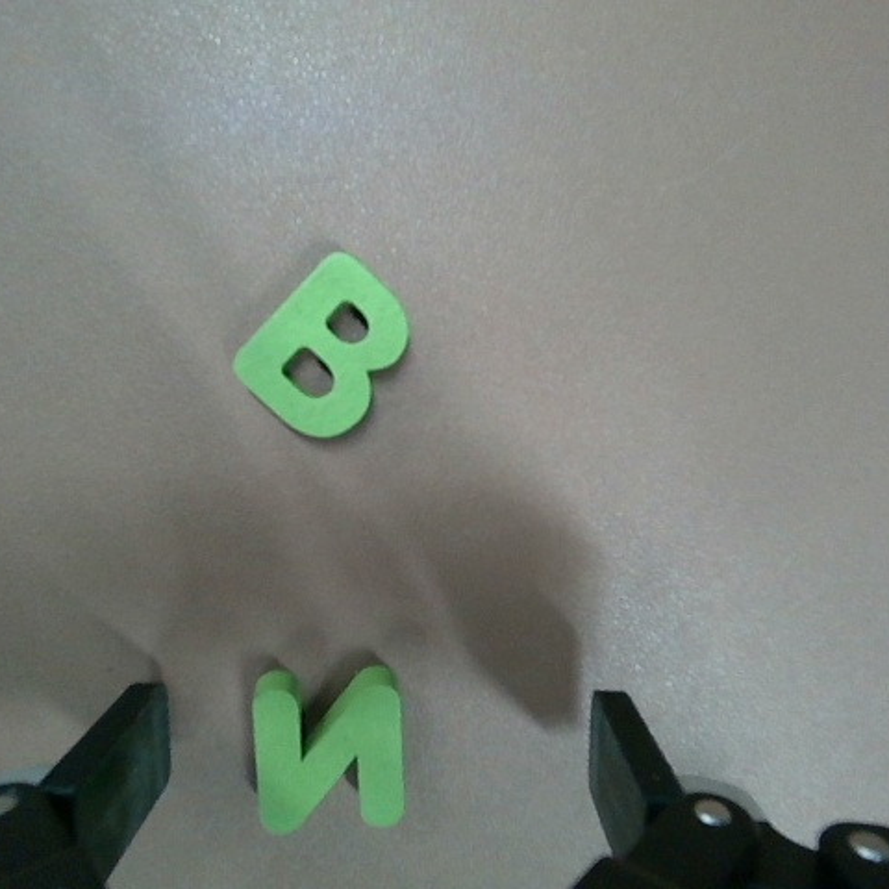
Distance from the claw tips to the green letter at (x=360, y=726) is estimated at 22 millimeters.
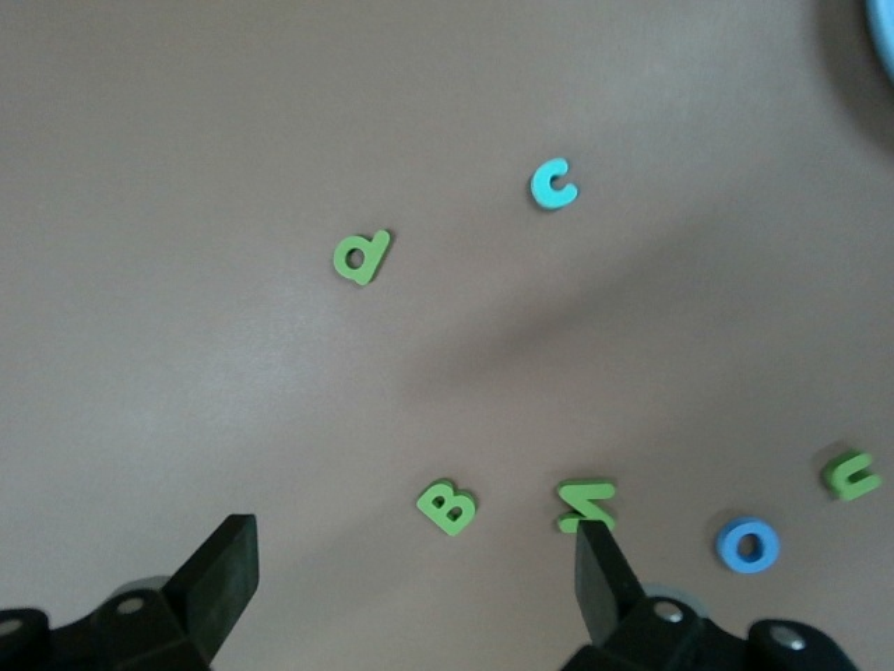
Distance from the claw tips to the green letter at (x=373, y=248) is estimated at 178 millimeters.
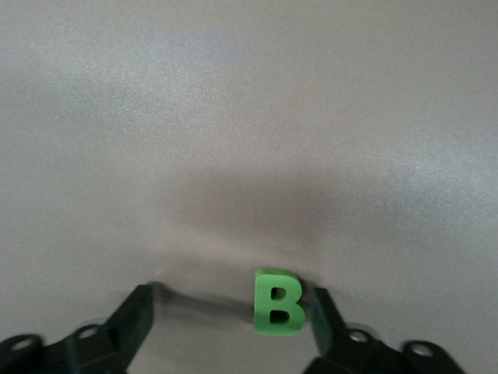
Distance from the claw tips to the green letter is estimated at 28 millimeters.
